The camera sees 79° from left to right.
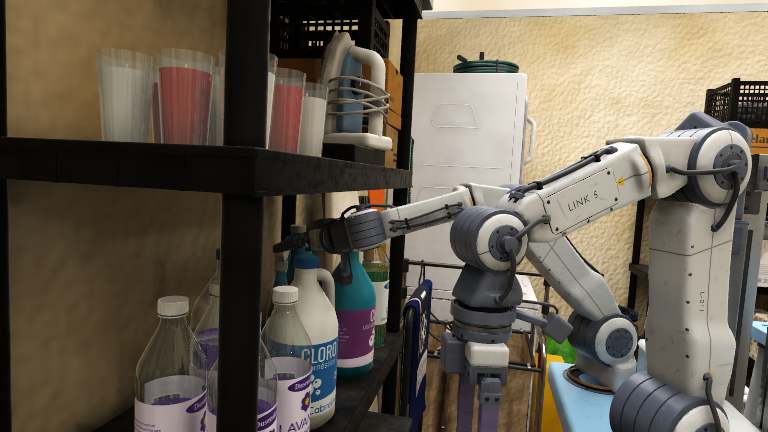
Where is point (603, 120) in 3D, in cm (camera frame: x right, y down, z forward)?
(135.5, -59.0, 286.8)

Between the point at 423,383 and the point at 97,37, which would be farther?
the point at 423,383

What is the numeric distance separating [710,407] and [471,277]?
333 millimetres

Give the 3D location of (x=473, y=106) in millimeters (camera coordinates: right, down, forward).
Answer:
(434, -531, 2251)

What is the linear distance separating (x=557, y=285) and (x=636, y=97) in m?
2.406

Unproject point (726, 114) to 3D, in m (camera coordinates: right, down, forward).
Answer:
(1.762, -0.522, 2.390)

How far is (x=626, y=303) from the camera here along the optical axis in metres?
2.912

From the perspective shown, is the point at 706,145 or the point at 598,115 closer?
the point at 706,145

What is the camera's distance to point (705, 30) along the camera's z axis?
2.713 meters

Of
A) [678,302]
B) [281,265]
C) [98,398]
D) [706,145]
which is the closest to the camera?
[706,145]

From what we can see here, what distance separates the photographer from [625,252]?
2.892 meters

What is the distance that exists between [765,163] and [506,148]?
1.555m

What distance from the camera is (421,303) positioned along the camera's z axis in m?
1.473

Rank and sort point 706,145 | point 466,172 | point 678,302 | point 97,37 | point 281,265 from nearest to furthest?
point 706,145, point 678,302, point 97,37, point 281,265, point 466,172

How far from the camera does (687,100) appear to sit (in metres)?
2.759

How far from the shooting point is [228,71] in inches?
17.59

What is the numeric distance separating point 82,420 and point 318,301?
1.409 feet

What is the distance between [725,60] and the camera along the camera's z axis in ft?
8.862

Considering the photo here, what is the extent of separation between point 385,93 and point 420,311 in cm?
74.0

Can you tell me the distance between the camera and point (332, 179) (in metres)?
0.655

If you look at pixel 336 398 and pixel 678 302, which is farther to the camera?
pixel 336 398

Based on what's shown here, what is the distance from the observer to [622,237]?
289.0cm

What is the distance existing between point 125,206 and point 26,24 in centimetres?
31.1
